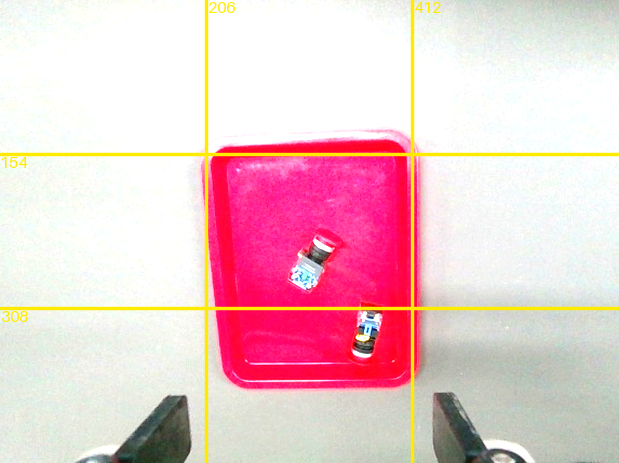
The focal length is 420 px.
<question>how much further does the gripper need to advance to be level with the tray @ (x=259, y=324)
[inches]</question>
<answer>Still 16.4 in.</answer>
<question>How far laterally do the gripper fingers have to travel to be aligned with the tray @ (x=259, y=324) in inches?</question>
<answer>Best guess: 4.0 in to the left.</answer>
